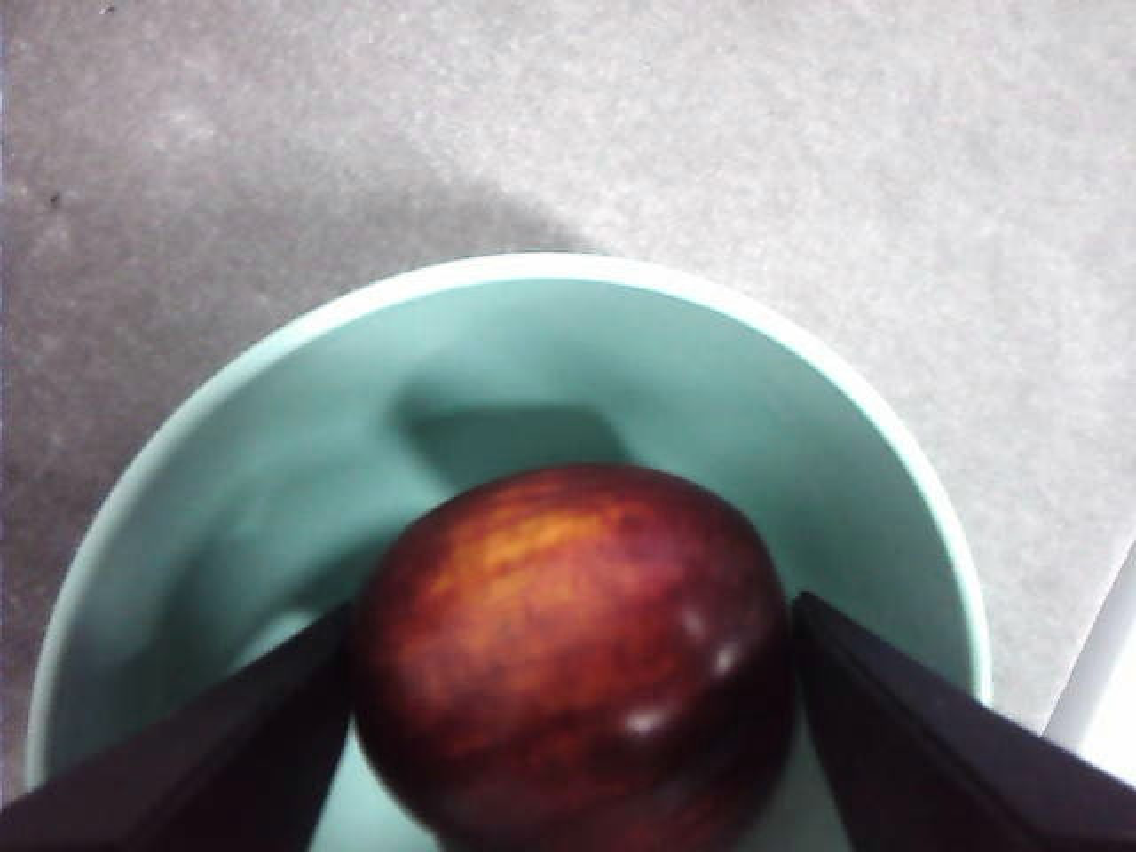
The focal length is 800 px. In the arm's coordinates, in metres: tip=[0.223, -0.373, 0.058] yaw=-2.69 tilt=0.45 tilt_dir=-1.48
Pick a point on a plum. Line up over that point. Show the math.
Plum: at (572, 655)
Going straight down, the gripper lands at: (588, 620)
Offset right in the image ~ -0.007 m
Offset up in the image ~ 0.001 m
Image right, in the arm's axes = (cos(yaw), sin(yaw)) = (cos(-2.69), sin(-2.69)) = (-0.900, -0.436)
Image up, in the arm's axes = (-sin(yaw), cos(yaw)) = (0.436, -0.900)
Move = offset right * image right + offset up * image up = -0.007 * (-0.900, -0.436) + 0.001 * (0.436, -0.900) = (0.007, 0.002) m
Goal = tip + move = (0.223, -0.373) + (0.007, 0.002) = (0.230, -0.371) m
Distance to move = sqrt(0.007**2 + 0.002**2) = 0.007 m
Already lined up (within 0.02 m)? 0.007 < 0.02, so yes
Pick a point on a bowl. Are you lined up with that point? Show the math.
Bowl: at (535, 286)
Going straight down, the gripper lands at: (588, 620)
Offset right in the image ~ -0.011 m
Offset up in the image ~ 0.046 m
Image right, in the arm's axes = (cos(yaw), sin(yaw)) = (cos(-2.69), sin(-2.69)) = (-0.900, -0.436)
Image up, in the arm's axes = (-sin(yaw), cos(yaw)) = (0.436, -0.900)
Move = offset right * image right + offset up * image up = -0.011 * (-0.900, -0.436) + 0.046 * (0.436, -0.900) = (0.030, -0.037) m
Goal = tip + move = (0.223, -0.373) + (0.030, -0.037) = (0.253, -0.410) m
Distance to move = sqrt(0.030**2 + (-0.037)**2) = 0.048 m
Lined up (within 0.02 m)? 0.048 >= 0.02, so no
